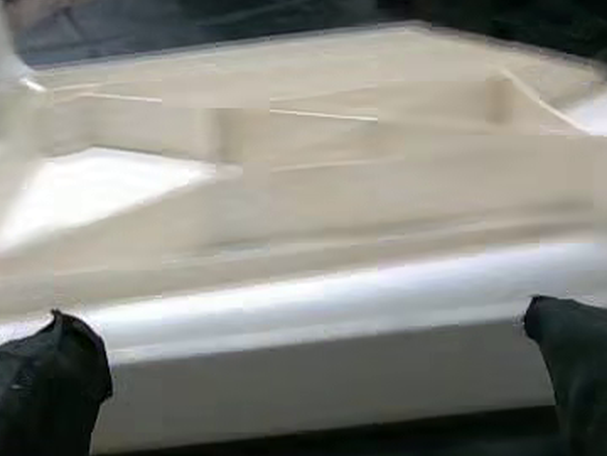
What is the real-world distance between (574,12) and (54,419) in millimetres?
114

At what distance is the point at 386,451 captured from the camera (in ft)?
0.585

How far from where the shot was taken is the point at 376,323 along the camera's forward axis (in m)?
0.165

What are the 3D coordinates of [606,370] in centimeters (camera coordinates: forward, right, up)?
(8.5, 3.7, -1.8)

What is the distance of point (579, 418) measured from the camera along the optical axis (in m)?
0.090

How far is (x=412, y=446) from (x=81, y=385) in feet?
0.367

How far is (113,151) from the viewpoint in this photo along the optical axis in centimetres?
33.6

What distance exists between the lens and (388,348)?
16.7 centimetres

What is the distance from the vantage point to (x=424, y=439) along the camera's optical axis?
181mm

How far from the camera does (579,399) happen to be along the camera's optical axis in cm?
9.0

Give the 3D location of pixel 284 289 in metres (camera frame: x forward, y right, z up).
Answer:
(0.179, -0.005, -0.016)

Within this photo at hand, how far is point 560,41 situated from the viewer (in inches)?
5.34

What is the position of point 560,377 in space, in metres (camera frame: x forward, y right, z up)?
(0.095, 0.035, -0.021)

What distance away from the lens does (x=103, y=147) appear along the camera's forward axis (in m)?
0.340

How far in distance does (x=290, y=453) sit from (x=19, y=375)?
0.377 ft
